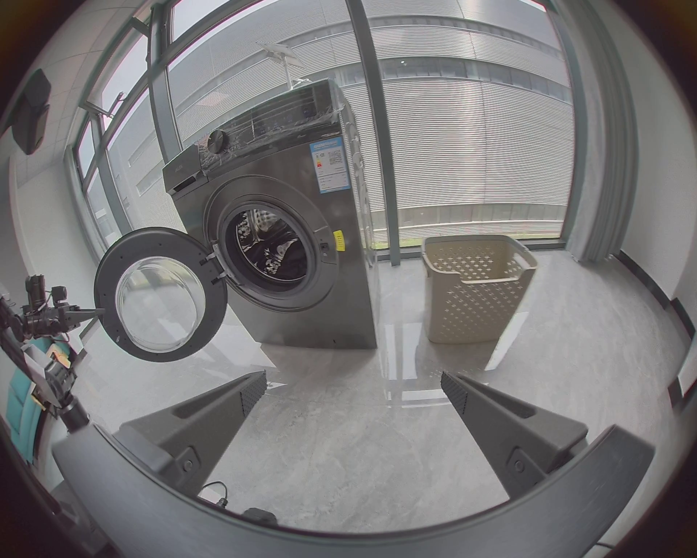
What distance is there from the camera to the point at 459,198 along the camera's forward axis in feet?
3.469

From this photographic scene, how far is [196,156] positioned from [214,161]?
76mm

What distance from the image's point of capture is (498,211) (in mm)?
1058

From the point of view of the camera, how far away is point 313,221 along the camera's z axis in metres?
0.450

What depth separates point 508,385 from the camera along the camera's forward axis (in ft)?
1.559

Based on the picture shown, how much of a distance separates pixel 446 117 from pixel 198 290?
142.3cm

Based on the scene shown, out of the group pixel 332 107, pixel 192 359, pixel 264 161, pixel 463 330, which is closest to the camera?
pixel 332 107

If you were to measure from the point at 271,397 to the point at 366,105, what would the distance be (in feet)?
4.750

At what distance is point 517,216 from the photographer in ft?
3.422

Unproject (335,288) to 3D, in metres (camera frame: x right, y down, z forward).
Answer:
(-0.042, 0.029, 0.562)

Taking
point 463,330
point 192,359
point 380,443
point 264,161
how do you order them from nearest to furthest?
point 264,161
point 380,443
point 463,330
point 192,359

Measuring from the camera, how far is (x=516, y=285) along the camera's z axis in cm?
46.8

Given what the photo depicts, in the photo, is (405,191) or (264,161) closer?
(264,161)

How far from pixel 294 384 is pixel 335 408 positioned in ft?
0.637

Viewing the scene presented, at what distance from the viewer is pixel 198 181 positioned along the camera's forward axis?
40.3cm

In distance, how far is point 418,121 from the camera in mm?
823

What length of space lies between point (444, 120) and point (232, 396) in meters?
1.323

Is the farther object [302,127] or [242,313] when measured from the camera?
[242,313]

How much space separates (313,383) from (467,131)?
1500mm

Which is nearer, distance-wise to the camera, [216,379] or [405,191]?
[216,379]

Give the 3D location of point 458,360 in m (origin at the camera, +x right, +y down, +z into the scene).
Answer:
(0.410, 0.307, 0.615)

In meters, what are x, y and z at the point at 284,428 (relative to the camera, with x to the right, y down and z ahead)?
(-0.221, 0.510, 0.520)

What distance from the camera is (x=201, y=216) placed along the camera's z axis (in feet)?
1.561
